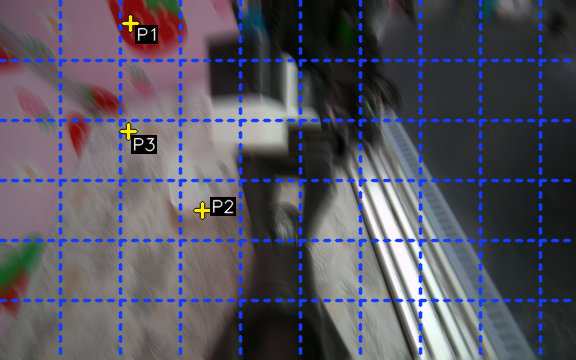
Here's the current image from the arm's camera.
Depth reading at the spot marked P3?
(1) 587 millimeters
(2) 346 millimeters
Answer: (1) 587 millimeters
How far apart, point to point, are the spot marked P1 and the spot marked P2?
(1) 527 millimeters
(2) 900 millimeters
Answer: (1) 527 millimeters
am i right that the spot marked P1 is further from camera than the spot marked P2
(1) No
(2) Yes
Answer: (2) Yes
